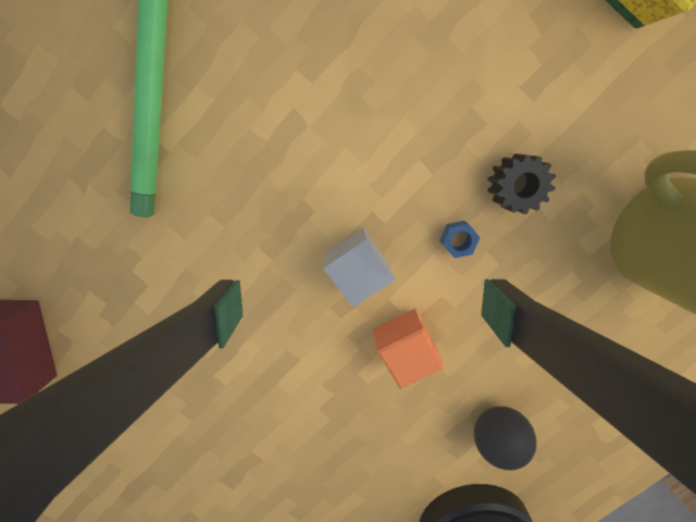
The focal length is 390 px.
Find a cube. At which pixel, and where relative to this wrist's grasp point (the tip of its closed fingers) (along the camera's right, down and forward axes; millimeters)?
(358, 268), offset (0, -11, 57)

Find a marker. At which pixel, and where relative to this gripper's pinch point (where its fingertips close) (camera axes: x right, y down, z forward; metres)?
(147,104), offset (-0.111, -0.097, 0.045)

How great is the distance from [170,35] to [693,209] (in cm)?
28.3

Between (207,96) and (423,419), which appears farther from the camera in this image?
(423,419)

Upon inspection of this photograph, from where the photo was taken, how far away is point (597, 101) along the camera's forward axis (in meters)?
0.219

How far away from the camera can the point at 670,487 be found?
1.382 m

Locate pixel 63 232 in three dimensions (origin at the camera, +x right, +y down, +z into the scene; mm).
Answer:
(-173, -18, 238)

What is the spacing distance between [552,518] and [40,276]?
1.364ft

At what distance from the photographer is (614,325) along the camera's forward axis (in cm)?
26.3

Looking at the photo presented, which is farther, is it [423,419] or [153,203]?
[423,419]

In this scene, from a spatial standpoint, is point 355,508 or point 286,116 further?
point 355,508

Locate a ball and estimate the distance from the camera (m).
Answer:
[505, 437], 0.248 m

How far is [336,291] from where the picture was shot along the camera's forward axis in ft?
0.829

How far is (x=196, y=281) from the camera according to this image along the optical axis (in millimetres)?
249

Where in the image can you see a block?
[407,349]

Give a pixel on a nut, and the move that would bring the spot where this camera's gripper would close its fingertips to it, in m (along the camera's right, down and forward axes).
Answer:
(463,248), offset (0.065, -0.023, 0.077)

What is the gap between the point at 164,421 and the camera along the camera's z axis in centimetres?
28.2

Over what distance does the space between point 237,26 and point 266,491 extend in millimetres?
317

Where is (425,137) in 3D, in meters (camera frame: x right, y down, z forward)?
(0.044, -0.071, 0.224)

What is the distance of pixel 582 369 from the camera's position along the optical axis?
0.107m

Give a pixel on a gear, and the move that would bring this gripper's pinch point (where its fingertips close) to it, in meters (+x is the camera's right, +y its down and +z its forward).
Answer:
[532,186], offset (0.100, -0.058, 0.064)

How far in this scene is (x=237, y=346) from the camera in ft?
0.866

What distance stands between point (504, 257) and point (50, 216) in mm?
278
